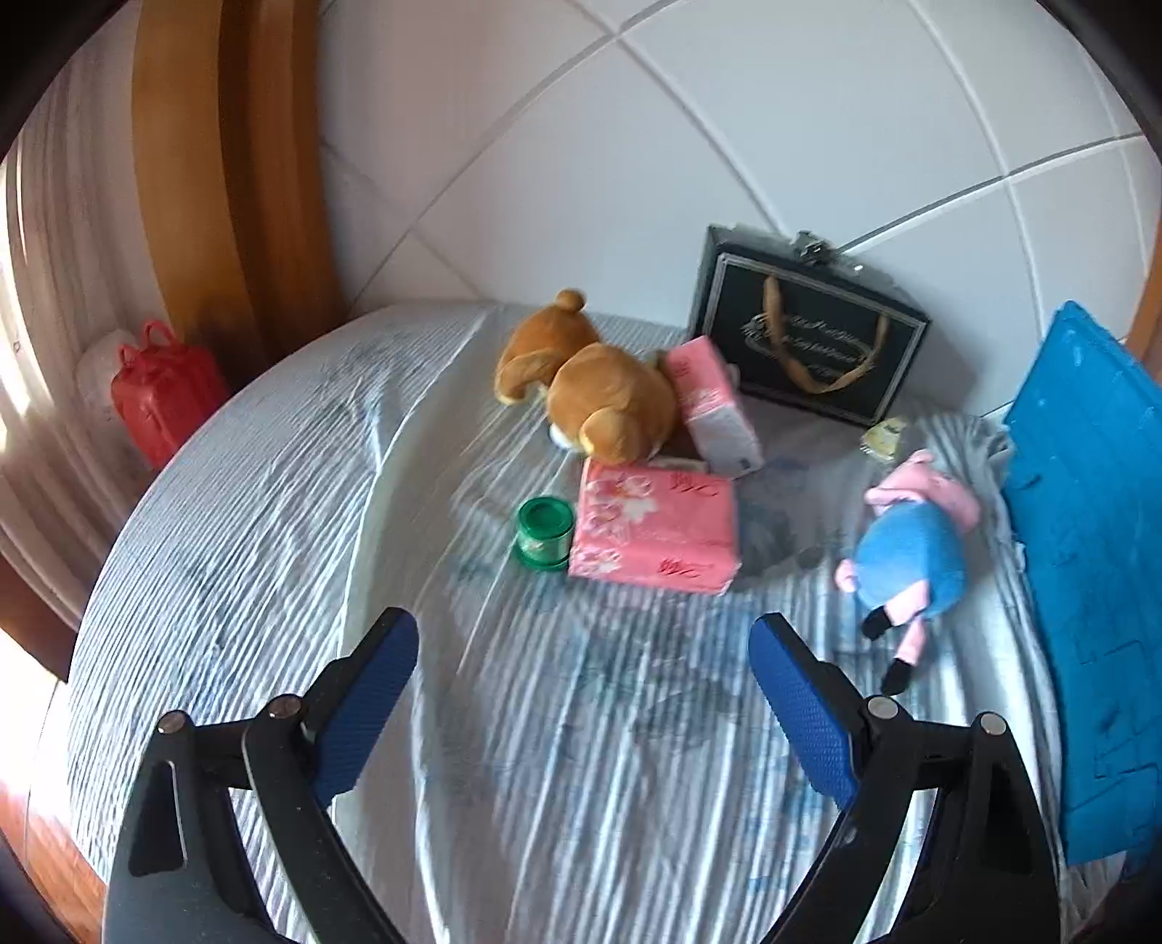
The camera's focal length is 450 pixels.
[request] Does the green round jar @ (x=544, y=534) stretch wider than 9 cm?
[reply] No.
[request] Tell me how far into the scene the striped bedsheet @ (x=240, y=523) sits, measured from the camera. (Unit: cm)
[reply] 31.6
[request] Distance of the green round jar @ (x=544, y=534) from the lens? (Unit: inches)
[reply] 11.0
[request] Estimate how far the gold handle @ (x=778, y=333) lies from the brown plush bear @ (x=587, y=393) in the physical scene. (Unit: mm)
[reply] 246
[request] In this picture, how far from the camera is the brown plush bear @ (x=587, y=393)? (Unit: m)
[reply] 0.313
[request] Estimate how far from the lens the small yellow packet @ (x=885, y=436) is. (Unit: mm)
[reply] 422
